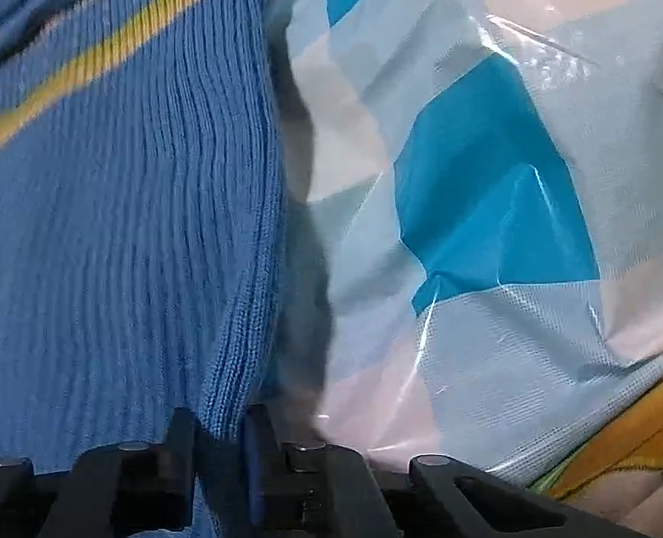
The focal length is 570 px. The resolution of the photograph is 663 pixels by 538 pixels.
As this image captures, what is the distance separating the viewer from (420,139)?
0.146 m

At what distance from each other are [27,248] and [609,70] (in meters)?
0.221

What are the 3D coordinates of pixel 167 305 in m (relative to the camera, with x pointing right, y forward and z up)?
(-0.051, 0.175, -0.012)

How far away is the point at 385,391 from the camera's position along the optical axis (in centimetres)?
14.4

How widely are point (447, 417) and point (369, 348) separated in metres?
0.030

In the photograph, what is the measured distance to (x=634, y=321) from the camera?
113mm

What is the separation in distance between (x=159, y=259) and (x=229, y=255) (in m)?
0.028

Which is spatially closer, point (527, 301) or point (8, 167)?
point (527, 301)

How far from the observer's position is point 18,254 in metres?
0.220

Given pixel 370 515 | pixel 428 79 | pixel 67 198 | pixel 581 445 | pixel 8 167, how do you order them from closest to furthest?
1. pixel 370 515
2. pixel 581 445
3. pixel 428 79
4. pixel 67 198
5. pixel 8 167

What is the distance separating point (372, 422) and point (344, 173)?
72mm

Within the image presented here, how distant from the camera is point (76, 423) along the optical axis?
0.166m

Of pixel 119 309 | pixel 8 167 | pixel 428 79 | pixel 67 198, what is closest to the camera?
pixel 428 79

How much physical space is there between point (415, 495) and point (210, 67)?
166 millimetres

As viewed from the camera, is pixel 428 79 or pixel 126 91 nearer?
pixel 428 79

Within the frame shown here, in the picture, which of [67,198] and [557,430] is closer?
[557,430]

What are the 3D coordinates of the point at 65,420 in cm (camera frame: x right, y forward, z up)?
(-8.6, 17.0, -5.0)

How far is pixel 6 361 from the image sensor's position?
20.4 centimetres

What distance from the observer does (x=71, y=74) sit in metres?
0.245

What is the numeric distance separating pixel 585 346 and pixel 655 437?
2.7 cm

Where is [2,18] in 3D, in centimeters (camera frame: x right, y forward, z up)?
(-19.1, 28.0, 15.5)

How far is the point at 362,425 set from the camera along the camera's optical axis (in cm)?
14.5

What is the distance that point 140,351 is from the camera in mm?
172
